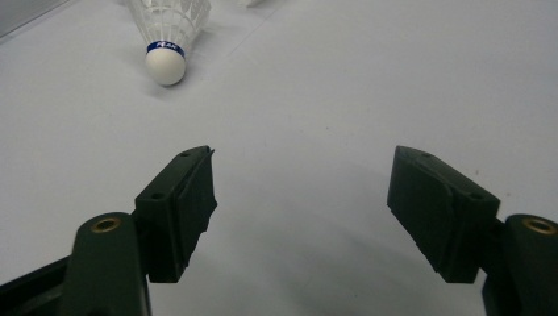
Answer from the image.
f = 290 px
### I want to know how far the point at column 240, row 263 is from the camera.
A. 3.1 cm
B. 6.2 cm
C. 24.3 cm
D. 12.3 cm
D. 12.3 cm

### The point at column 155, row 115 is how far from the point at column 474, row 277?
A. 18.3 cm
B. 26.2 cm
A. 18.3 cm

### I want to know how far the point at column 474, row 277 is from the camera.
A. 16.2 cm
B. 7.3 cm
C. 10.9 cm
B. 7.3 cm

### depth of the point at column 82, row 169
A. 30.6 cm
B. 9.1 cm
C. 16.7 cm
C. 16.7 cm

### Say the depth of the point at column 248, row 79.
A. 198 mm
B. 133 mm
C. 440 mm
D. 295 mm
A. 198 mm

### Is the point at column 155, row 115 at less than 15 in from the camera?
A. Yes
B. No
A. Yes

